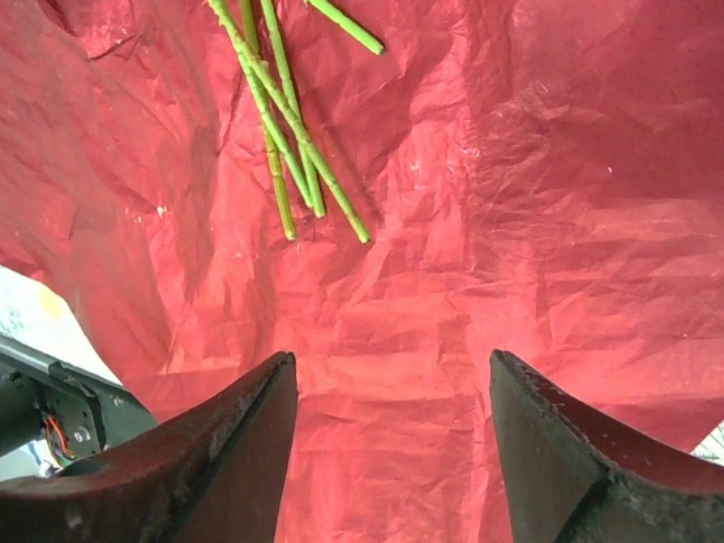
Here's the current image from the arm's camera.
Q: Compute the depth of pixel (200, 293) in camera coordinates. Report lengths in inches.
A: approx. 14.4 in
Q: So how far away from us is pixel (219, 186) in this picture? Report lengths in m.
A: approx. 0.326 m
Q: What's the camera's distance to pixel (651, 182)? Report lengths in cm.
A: approx. 20.2 cm
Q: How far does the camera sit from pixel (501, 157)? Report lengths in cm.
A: approx. 23.4 cm
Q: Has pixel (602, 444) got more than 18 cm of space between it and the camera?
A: nope
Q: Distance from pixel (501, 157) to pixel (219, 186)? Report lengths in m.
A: approx. 0.166 m
